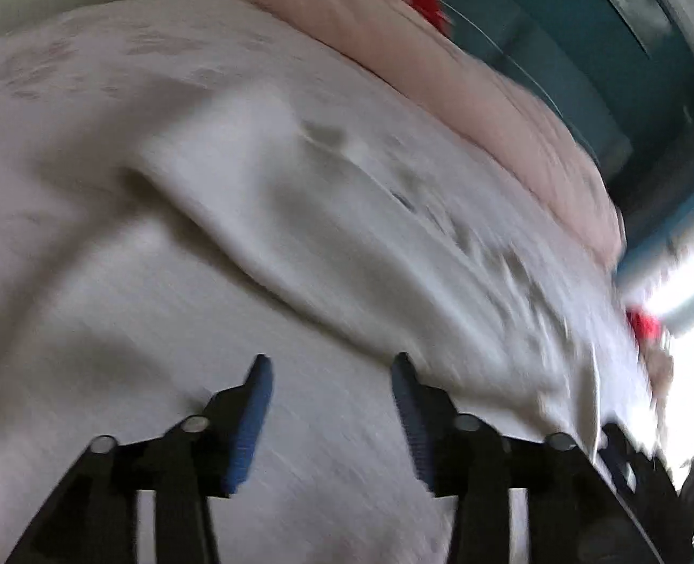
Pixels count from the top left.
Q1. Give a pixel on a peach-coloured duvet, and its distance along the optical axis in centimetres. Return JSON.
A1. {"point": [438, 66], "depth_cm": 64.9}

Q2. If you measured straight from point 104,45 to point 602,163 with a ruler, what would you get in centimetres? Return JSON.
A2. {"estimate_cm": 237.7}

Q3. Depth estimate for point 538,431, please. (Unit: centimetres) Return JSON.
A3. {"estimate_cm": 25.4}

